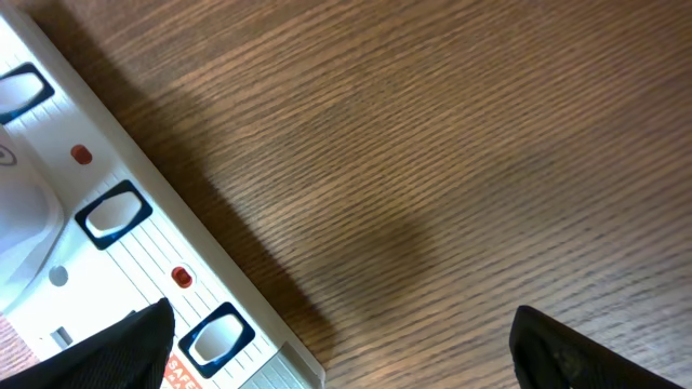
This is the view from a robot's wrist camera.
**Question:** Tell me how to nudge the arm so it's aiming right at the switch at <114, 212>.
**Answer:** 3.0 inches left / 0.7 inches up

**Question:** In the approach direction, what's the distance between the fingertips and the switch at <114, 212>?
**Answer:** 1.2 inches

